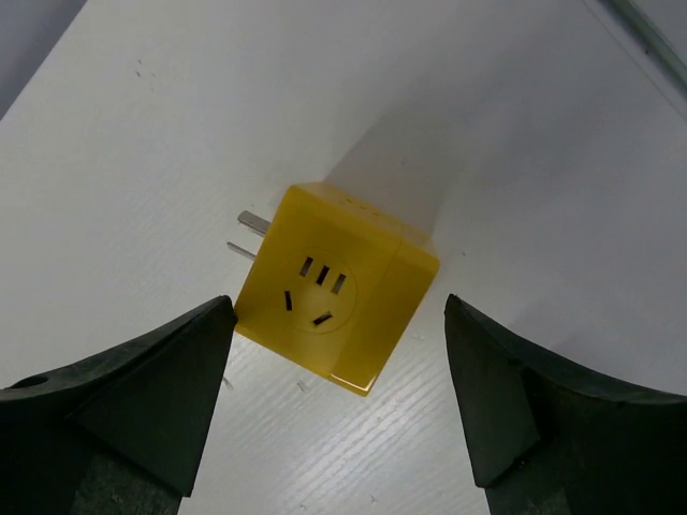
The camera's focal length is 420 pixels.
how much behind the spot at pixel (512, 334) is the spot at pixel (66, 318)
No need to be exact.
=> about 0.12 metres
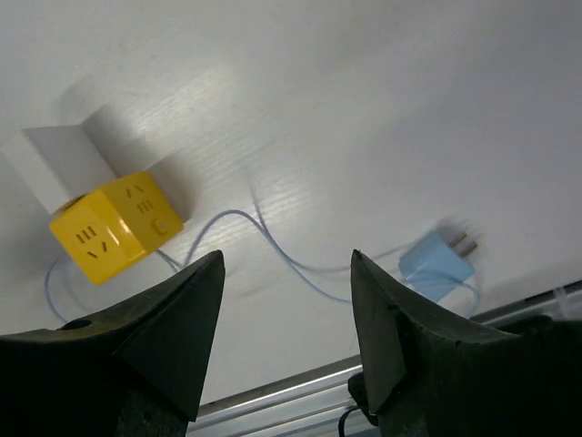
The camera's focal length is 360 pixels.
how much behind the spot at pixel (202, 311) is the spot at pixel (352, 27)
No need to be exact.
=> about 0.12 metres
